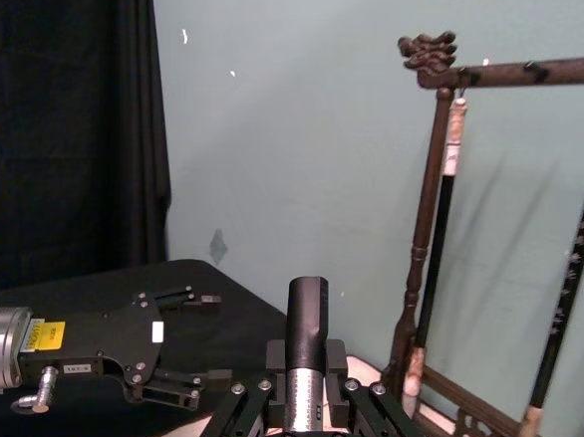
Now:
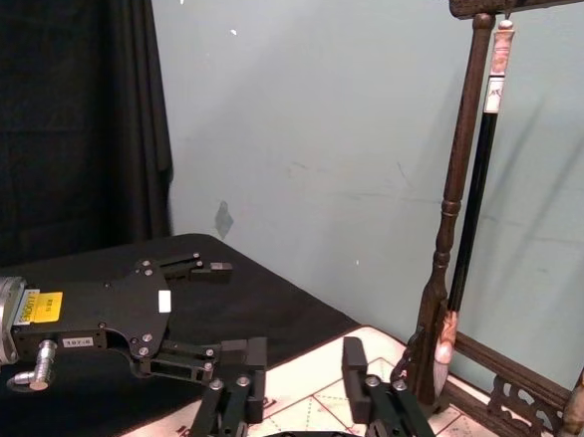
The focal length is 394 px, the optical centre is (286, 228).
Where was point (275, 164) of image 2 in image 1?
[268, 198]
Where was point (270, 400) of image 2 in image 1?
hidden
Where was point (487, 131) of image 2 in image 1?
[446, 191]
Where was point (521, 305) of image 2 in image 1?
[489, 341]
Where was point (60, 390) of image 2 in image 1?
[57, 412]
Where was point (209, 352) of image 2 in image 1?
[196, 381]
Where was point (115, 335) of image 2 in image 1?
[111, 363]
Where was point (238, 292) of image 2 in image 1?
[229, 319]
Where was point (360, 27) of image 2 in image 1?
[346, 79]
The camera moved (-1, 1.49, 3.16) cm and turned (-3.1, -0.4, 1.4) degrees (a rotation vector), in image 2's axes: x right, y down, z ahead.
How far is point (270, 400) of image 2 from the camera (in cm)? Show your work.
Same point in image 1: hidden, so can't triangulate
Depth ≈ 37.0 cm
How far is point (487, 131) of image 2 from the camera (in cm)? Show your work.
Same point in image 1: (446, 191)
Lens distortion: small
With the camera's turn undone = (446, 191) rotated by (3.1, 0.4, -1.4) degrees = (449, 165)
Shift in x = 449 - 487 = -38 px
Pixels from centre = 449 - 286 = 163 px
Depth = (focal length × move right - pixels from centre × move ahead) / shift = (394 × (-1) - 163 × 3.16) / (-38) = (-394 - 515.08) / (-38) = -909.08 / (-38) = 23.9 cm
